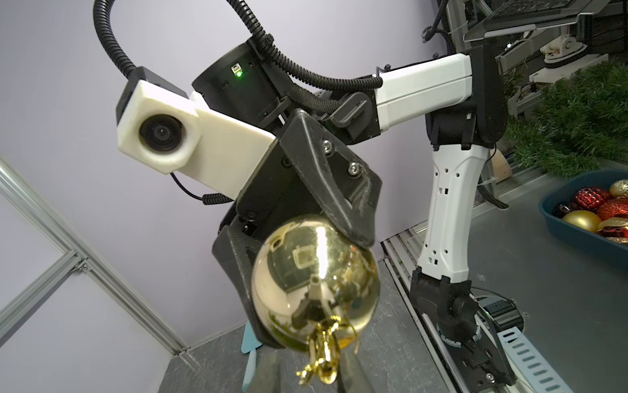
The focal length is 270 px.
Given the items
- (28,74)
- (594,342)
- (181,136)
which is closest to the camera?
(181,136)

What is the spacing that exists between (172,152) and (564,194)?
0.726 metres

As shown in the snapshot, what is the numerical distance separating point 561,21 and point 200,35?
2.069 ft

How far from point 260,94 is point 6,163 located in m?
0.783

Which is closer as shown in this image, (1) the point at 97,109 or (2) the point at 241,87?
(2) the point at 241,87

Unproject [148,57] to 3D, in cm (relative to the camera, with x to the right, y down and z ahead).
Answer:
(-34.6, -27.0, 57.4)

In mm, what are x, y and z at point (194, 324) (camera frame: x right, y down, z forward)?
(-382, 383, 837)

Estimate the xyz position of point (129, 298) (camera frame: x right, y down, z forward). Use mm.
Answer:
(-539, 280, 764)

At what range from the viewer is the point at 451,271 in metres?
0.398

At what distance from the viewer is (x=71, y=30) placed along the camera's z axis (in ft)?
1.788

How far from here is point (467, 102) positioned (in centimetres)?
36.7

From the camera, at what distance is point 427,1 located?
23.35 inches

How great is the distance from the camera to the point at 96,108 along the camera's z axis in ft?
1.957

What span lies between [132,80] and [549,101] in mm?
922

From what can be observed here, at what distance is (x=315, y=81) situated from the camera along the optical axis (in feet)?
0.771

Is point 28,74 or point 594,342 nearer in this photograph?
point 594,342

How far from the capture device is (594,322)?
43.0 cm

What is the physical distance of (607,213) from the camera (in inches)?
19.68

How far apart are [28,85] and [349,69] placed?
68.8cm

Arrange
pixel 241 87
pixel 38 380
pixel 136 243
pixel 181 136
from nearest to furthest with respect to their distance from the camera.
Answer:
pixel 181 136 < pixel 241 87 < pixel 38 380 < pixel 136 243

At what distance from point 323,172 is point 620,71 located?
862 millimetres

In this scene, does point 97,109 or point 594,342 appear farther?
point 97,109

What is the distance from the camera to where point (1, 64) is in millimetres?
553
